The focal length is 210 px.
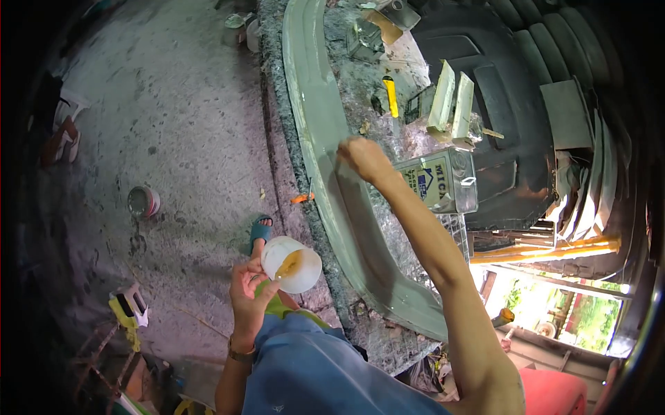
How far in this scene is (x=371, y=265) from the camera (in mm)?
569

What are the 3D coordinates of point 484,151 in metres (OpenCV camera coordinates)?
(1.028, -0.429, 1.207)

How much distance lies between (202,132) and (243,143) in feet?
0.995

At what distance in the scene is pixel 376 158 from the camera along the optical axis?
37.9cm

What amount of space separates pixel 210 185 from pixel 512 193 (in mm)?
1985

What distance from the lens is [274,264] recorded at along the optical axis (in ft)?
1.020

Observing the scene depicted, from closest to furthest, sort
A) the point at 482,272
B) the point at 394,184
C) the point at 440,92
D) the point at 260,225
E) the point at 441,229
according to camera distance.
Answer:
the point at 441,229
the point at 394,184
the point at 440,92
the point at 260,225
the point at 482,272

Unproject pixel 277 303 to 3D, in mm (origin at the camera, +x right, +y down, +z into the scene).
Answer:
(-223, 331, 692)

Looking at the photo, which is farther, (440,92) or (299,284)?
(440,92)

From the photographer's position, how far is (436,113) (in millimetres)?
508

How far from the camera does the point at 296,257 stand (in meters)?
0.399

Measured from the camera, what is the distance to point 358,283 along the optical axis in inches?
22.51

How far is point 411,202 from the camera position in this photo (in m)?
0.351

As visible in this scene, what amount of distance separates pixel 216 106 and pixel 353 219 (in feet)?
4.044

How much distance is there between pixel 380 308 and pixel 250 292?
0.377 m

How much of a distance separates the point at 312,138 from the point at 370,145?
20.3 cm

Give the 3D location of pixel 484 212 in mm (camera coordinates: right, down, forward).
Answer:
(1049, 7, 1277)

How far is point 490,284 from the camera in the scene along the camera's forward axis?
2.174m

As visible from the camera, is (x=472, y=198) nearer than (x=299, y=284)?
No

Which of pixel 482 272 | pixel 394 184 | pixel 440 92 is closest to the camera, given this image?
pixel 394 184

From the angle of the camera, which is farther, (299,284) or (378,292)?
(378,292)

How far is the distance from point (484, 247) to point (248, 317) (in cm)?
176.9

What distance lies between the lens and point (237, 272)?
1.006 feet
